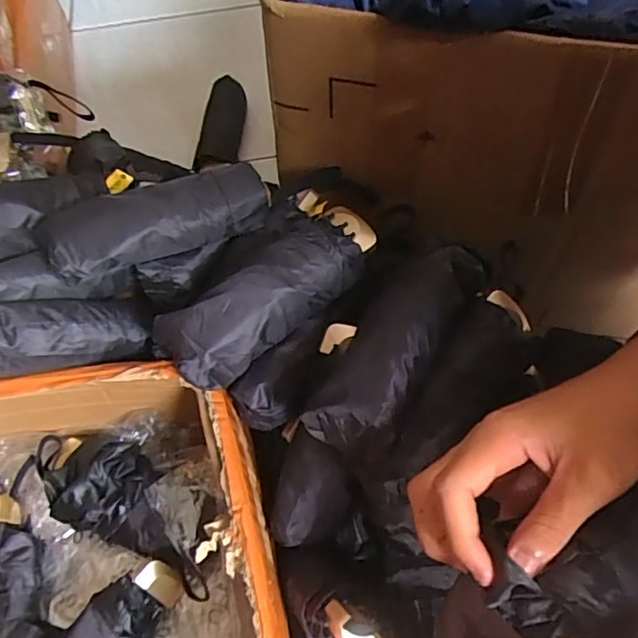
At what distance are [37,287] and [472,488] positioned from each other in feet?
1.103

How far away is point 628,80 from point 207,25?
0.801 m

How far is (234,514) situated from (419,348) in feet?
0.519

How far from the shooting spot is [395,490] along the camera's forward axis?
1.175 ft

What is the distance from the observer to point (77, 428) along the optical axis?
0.512 metres

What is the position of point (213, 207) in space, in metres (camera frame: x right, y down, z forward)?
(-0.080, -0.084, 0.418)

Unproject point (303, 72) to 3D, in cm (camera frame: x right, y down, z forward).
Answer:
(-1.1, -18.1, 41.1)

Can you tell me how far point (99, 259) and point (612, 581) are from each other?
36.0 cm

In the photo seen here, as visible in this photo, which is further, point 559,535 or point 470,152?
point 470,152

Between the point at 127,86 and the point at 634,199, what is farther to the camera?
the point at 127,86

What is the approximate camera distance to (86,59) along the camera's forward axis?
88.2cm

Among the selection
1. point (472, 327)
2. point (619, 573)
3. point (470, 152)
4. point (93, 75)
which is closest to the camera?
point (619, 573)

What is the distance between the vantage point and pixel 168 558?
45.8cm

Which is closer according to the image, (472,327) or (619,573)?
(619,573)

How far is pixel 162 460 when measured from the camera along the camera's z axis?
0.533 meters

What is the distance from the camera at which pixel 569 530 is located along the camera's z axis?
250mm

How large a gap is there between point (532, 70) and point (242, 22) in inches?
28.70

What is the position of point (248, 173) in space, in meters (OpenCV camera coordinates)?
(-0.055, -0.114, 0.435)

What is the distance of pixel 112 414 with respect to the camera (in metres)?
0.494

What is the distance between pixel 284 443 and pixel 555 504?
0.226 meters

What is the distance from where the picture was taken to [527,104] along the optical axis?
38.5cm

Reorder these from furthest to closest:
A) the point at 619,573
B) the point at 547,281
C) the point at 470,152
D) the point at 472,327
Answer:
the point at 547,281 > the point at 470,152 > the point at 472,327 > the point at 619,573

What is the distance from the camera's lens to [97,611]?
1.415 ft
